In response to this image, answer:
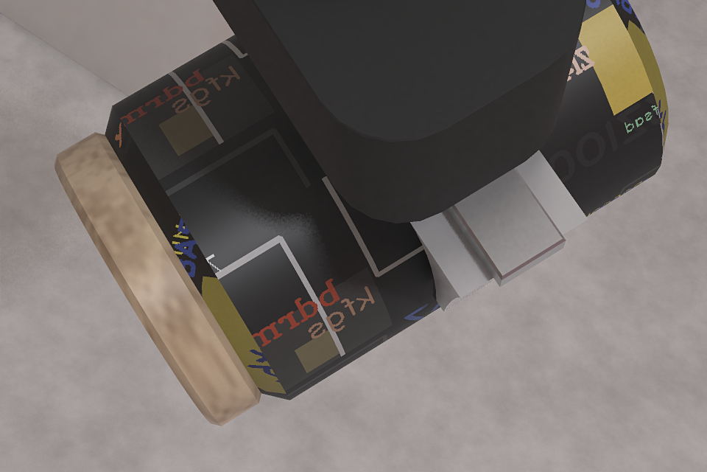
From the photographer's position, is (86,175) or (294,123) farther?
(86,175)

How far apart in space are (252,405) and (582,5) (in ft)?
0.54

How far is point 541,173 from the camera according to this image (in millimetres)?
251

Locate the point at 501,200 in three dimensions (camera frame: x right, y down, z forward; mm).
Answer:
(27, -6, 244)

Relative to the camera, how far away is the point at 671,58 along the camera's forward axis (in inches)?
87.17

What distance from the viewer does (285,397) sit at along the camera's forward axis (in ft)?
1.11

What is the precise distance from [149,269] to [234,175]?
29mm

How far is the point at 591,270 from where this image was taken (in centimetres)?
187.3

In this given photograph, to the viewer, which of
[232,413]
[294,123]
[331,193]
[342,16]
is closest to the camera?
[342,16]

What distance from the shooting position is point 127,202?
311 mm

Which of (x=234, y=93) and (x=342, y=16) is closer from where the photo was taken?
(x=342, y=16)

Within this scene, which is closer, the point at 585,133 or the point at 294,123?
the point at 294,123

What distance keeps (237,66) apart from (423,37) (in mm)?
121

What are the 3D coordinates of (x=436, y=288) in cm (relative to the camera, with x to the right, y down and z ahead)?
(1.9, 1.2, 31.3)

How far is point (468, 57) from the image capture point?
0.21 meters

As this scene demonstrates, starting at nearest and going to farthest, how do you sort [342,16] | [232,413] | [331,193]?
[342,16] → [331,193] → [232,413]

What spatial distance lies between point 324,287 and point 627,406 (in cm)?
148.1

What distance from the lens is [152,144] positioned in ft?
1.03

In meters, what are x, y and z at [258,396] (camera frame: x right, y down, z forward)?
(-0.024, 0.040, 0.339)

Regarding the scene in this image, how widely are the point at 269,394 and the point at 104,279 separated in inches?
53.93

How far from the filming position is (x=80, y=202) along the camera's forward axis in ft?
1.03

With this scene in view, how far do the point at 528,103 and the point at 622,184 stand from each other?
0.13m

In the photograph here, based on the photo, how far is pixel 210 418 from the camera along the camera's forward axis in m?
0.33
